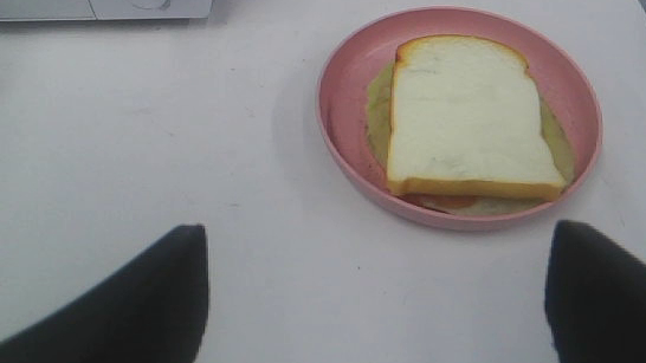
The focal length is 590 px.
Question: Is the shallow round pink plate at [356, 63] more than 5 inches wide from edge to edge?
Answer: yes

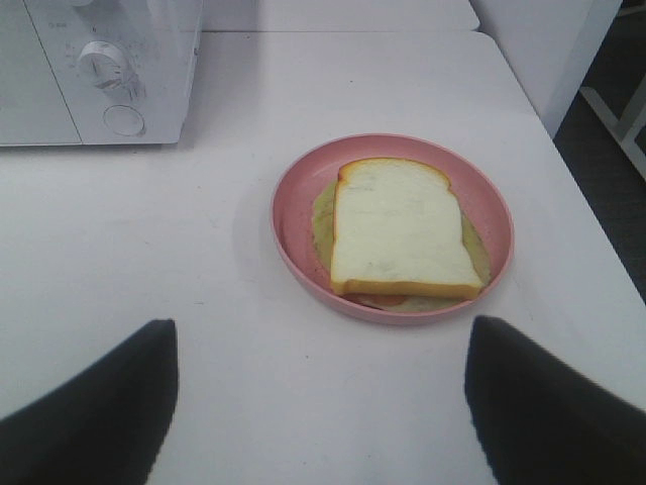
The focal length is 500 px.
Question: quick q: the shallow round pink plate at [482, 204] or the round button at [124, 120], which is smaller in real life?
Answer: the round button

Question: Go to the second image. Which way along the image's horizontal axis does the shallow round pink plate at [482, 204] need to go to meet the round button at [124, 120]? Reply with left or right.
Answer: left

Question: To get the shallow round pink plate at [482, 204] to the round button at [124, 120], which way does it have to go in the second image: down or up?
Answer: up

